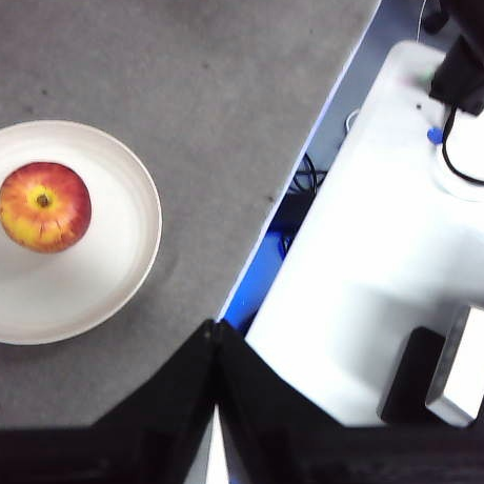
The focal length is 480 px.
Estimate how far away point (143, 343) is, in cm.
39.7
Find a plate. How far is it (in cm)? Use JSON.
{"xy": [14, 295], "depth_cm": 40.2}
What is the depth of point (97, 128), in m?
0.47
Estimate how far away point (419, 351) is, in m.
0.39
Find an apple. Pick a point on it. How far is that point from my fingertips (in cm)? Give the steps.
Where the fingertips would meet: pixel (214, 335), depth: about 13.3 cm
Apple: pixel (44, 212), depth: about 37.6 cm
Forward = object depth - fingertip depth = 37.6 - 13.3 = 24.3 cm
Right of the fingertips: about -13.4 cm
Down from the fingertips: about -4.8 cm
Distance = sqrt(forward^2 + right^2 + down^2) = sqrt(24.3^2 + (-13.4)^2 + (-4.8)^2) = 28.2 cm
